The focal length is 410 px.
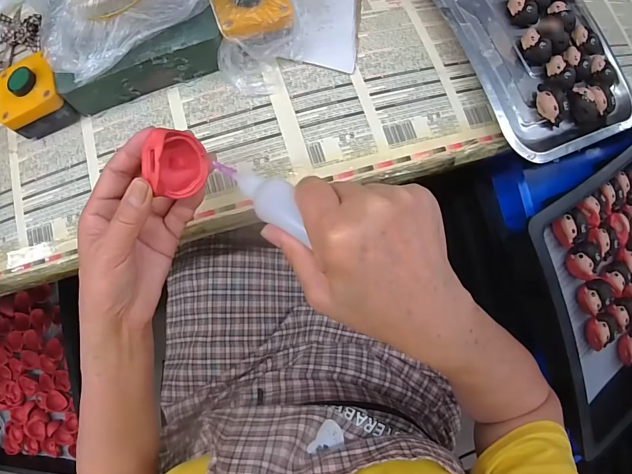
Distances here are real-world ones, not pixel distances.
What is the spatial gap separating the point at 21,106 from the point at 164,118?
0.470ft

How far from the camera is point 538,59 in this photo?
15.85 inches

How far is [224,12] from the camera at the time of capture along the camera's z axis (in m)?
0.320

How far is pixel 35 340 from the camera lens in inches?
27.80

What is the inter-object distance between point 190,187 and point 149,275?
0.073m

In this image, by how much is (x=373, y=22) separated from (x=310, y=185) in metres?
0.277

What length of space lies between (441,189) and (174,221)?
1.568 ft

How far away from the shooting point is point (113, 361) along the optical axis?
27.7cm

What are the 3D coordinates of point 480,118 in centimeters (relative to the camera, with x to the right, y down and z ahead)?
(18.0, -12.2, 39.9)

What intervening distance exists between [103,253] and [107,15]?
205mm

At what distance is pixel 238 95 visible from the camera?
0.374 metres

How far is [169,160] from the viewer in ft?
0.890

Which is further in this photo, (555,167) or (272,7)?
(555,167)

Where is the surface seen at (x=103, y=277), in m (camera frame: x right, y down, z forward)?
(-0.139, 0.028, 0.244)

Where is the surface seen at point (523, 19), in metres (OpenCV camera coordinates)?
(0.270, -0.257, 0.406)

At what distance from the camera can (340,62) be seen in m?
0.388

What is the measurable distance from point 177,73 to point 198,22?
57 millimetres

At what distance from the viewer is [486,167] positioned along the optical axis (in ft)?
1.813

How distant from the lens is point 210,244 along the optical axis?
1.681ft
